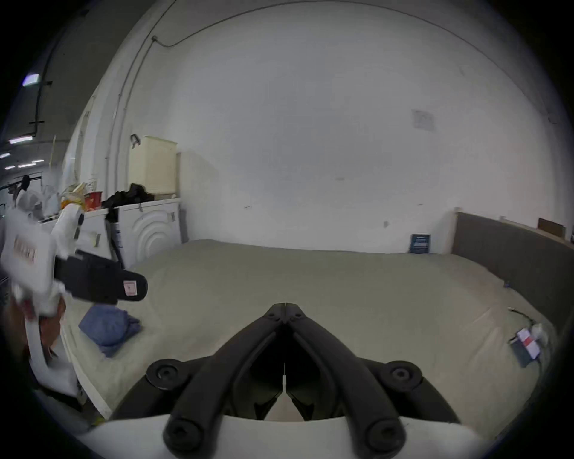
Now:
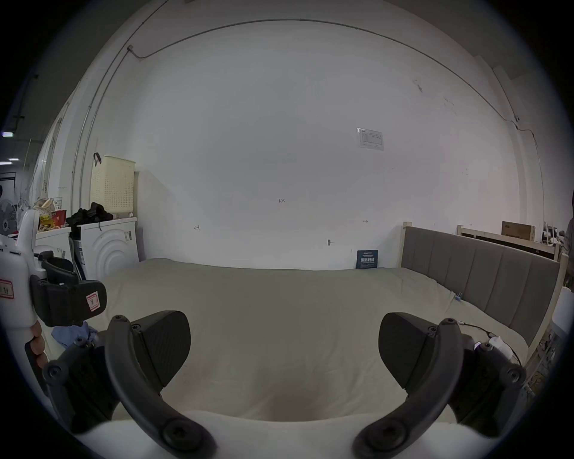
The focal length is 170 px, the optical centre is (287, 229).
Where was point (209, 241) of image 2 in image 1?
[261, 221]
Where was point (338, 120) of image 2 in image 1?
[390, 100]
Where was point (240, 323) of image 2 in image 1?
[313, 304]
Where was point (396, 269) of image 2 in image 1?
[448, 255]
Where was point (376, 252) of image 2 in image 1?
[428, 237]
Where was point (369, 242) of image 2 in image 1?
[422, 226]
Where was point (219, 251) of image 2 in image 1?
[271, 231]
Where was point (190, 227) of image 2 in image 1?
[240, 207]
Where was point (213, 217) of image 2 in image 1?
[265, 196]
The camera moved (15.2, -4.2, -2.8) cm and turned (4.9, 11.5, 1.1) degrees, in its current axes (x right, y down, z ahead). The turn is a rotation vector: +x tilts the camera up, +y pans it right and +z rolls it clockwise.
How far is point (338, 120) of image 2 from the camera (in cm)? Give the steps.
Match in image 1: (390, 100)
Lens distortion: too large to triangulate
Estimated depth ≈ 105.9 cm
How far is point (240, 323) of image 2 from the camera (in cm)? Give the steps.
Match in image 1: (313, 304)
Lens distortion: too large to triangulate
Estimated depth ≈ 52.4 cm
